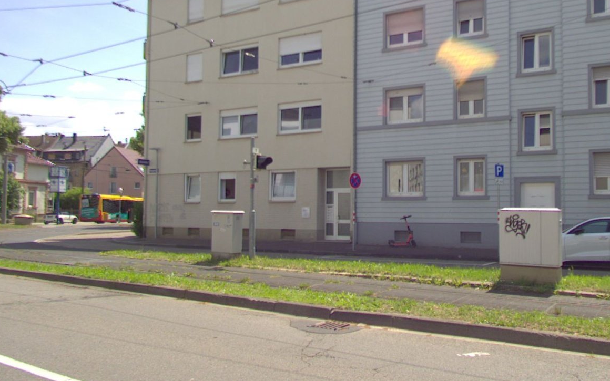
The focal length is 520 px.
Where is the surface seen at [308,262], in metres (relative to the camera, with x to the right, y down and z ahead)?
(0.11, 1.59, 11.99)

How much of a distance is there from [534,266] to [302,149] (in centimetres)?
1476

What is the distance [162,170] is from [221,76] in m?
5.88

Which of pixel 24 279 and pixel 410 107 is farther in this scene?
pixel 410 107

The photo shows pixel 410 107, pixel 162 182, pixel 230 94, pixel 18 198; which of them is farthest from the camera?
pixel 18 198

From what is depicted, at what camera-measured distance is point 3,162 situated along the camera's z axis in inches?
2201

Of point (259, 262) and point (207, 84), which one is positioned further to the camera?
point (207, 84)

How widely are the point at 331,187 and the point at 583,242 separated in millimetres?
12160

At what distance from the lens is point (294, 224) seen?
78.4ft

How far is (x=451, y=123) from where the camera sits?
19868 mm

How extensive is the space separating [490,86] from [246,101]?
11.6 m

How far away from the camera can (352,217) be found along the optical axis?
22.1 metres

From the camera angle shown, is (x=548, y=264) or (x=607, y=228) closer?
(x=548, y=264)

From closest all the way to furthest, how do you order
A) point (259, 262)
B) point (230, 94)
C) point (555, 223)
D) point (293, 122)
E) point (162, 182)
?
point (555, 223)
point (259, 262)
point (293, 122)
point (230, 94)
point (162, 182)

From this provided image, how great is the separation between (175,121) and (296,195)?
8318mm

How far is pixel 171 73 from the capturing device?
27911 millimetres

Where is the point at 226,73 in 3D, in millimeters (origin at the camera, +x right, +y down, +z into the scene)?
(-3753, -5550, 26042)

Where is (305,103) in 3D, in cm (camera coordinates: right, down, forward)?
(8, -381, 2365)

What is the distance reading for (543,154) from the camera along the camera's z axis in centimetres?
1817

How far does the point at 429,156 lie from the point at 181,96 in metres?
13.7

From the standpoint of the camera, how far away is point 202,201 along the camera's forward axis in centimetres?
2656

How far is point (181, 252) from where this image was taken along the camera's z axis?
47.8 feet

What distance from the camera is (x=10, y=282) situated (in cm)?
868
